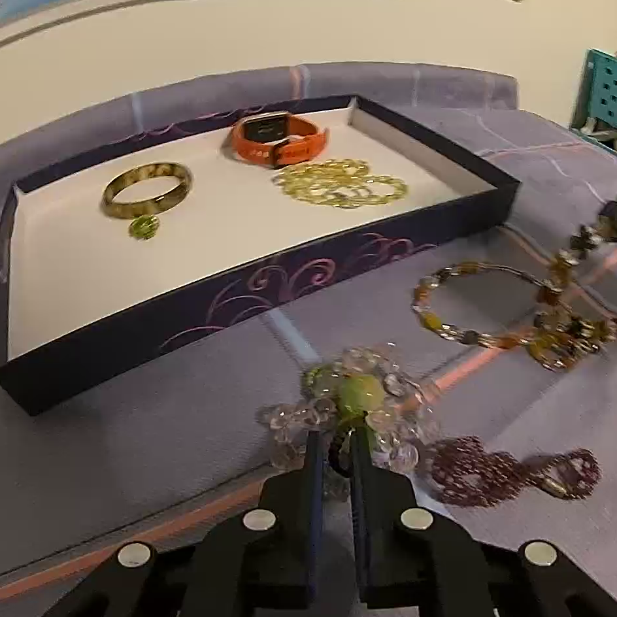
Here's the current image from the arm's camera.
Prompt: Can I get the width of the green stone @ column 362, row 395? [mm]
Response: 18

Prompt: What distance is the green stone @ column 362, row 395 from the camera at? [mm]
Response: 145

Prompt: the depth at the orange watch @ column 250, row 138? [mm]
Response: 280

